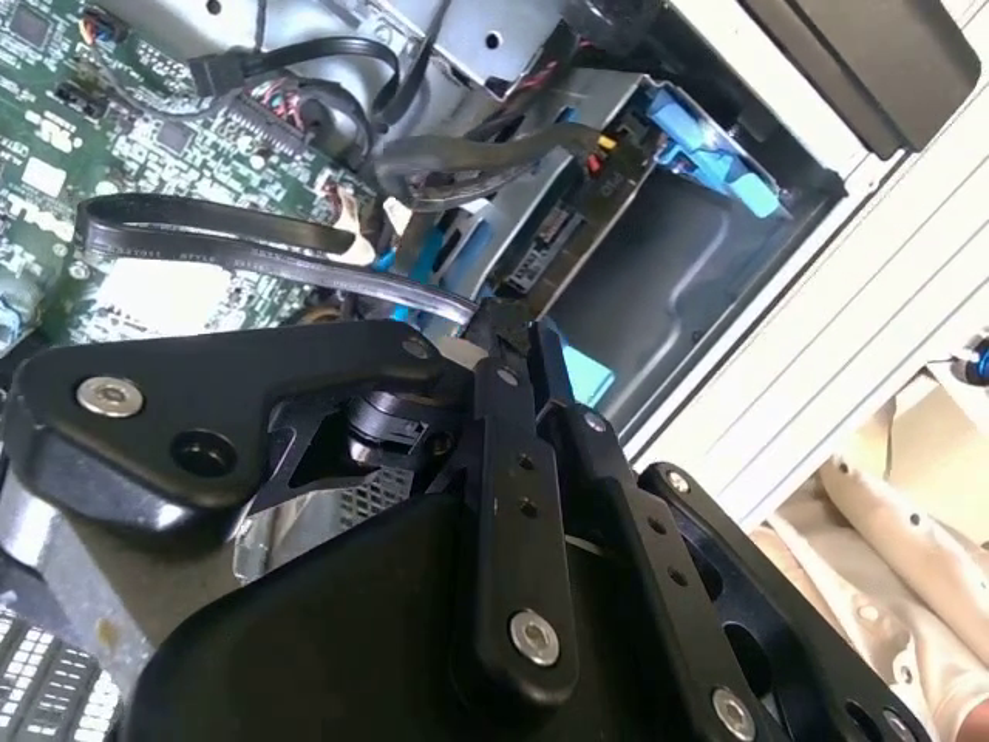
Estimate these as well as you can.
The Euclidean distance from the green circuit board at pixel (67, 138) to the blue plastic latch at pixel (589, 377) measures 240 mm.
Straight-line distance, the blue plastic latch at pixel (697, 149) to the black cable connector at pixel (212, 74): 182 mm.
